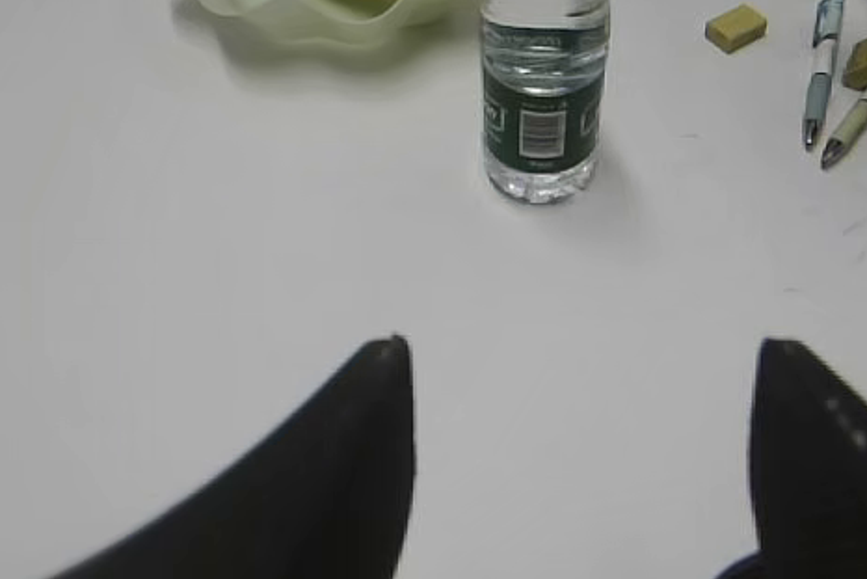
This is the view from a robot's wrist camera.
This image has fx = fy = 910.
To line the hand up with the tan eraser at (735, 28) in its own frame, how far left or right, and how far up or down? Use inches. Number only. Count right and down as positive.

4, 2

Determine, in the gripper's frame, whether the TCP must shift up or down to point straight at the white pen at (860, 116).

down

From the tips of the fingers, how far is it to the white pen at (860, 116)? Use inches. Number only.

16

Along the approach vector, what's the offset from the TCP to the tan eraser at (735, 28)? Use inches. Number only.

17

